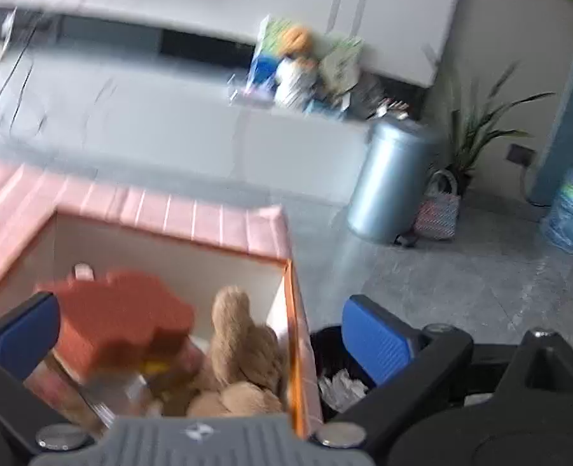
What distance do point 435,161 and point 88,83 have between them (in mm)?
1204

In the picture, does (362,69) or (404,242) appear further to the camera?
(362,69)

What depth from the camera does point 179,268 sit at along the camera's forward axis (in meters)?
0.404

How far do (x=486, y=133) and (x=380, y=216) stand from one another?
622 mm

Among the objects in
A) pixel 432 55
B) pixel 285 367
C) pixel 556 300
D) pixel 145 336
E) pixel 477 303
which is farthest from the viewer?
pixel 432 55

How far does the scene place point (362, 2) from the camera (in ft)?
5.481

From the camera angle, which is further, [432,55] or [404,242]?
[432,55]

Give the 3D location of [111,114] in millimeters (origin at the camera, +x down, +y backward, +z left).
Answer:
(-403, -1522, 596)

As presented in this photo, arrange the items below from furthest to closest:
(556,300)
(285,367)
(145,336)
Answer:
1. (556,300)
2. (285,367)
3. (145,336)

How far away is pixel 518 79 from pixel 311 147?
1080 millimetres

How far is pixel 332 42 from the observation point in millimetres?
1715

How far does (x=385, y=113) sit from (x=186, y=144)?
0.732 meters

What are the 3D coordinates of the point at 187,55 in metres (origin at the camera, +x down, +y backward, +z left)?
(-0.678, -1.703, 0.365)

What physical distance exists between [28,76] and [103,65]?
28.0 centimetres

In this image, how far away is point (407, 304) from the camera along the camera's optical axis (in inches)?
54.37

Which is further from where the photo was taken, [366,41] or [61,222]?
[366,41]

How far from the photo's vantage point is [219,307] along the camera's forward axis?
0.986 ft

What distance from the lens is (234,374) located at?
291mm

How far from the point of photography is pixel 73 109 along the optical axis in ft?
4.895

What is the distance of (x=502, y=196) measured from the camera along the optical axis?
7.270 feet

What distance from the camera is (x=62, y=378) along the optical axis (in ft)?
0.964

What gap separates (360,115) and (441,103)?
42.2 cm

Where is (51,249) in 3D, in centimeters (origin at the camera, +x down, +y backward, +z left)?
(1.8, -37.8, 20.2)
